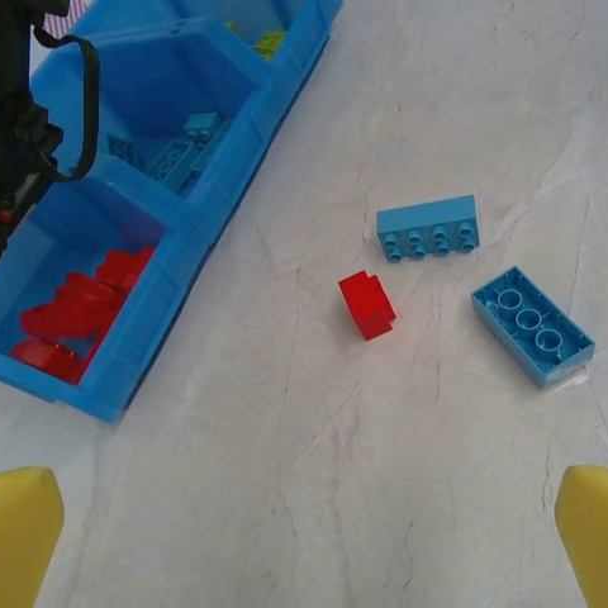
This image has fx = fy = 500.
Input: Determine whether the gripper fingers lie to the left or right of the blue tray at (x=148, y=341) in image coordinates.
Options: left | right
Output: right
Input: Going by the image alone, is the blue tray at (x=148, y=341) on the right or the left of the stray red lego at (x=366, y=304)?
Options: left | right
Output: left
Input: If the gripper travels 60 centimetres the way it's pointing, do its fingertips pass the point level with the blue tray at (x=148, y=341)?
Options: Yes | No
Output: Yes
Input: Determine whether a 10 centimetres forward translation of the gripper moves the fingertips beyond the point level with the stray red lego at (x=366, y=304).
Options: No | Yes
Output: No
